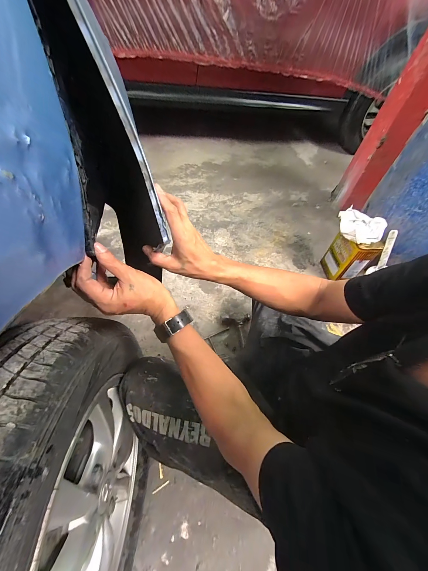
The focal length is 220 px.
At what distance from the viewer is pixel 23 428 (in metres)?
0.20

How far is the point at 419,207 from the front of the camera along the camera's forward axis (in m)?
0.76

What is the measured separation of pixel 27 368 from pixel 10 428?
0.07m

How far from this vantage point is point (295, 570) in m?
0.18

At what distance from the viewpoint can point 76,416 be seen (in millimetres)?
258

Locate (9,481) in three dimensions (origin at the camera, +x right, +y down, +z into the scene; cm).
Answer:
(-17.3, 16.5, 18.2)

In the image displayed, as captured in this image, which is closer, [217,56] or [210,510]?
[210,510]

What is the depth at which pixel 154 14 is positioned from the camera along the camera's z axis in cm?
116.8

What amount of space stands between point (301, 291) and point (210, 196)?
1334mm

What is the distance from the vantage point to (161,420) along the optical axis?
0.40 meters

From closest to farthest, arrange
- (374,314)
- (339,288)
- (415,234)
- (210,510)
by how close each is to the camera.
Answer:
(374,314)
(339,288)
(210,510)
(415,234)

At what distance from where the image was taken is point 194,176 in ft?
5.61

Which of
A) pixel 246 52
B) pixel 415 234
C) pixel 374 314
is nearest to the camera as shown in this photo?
pixel 374 314

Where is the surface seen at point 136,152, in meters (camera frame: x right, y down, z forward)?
(-0.101, -0.172, 0.281)

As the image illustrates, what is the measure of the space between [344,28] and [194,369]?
224.1cm

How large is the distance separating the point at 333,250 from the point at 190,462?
995 millimetres

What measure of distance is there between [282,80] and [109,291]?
2.01 metres

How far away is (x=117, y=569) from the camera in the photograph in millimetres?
437

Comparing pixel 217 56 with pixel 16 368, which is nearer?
pixel 16 368

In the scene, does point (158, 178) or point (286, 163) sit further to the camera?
point (286, 163)

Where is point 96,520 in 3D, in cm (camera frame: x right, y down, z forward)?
(-19.2, 38.4, 35.4)

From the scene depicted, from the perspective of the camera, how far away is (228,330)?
0.89 metres

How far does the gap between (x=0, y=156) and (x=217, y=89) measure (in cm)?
197.2
